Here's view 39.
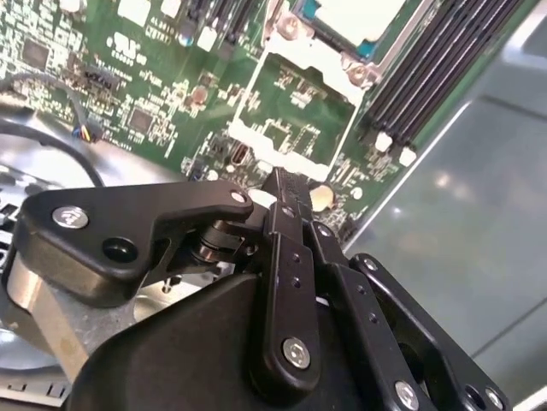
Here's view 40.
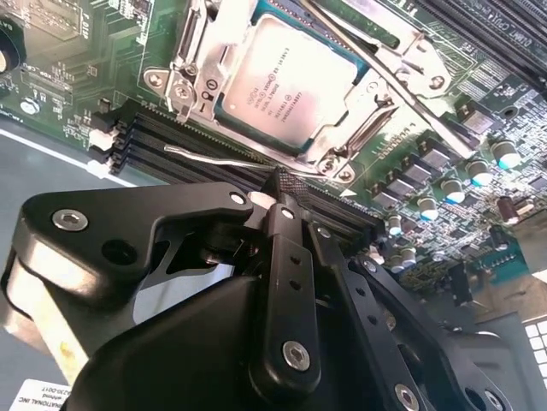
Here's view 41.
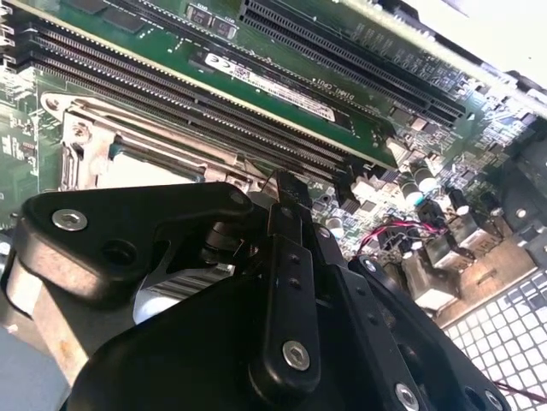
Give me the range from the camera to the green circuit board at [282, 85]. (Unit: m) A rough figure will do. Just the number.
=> 0.12
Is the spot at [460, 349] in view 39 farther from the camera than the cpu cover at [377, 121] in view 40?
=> no
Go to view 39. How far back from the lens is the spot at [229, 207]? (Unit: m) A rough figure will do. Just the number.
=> 0.10
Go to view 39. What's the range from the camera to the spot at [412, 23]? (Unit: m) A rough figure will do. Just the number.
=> 0.18
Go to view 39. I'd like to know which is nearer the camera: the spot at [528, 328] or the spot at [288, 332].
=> spot at [288, 332]
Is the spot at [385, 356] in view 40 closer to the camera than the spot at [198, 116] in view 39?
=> yes
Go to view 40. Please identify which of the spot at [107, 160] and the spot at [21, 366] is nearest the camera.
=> spot at [21, 366]
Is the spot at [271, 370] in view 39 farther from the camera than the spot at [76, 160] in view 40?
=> no
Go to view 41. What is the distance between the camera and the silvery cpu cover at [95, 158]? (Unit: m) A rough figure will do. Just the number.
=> 0.15
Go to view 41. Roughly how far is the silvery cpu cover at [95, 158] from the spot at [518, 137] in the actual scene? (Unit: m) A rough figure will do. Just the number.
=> 0.18
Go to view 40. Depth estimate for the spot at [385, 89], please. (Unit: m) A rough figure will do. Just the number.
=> 0.12
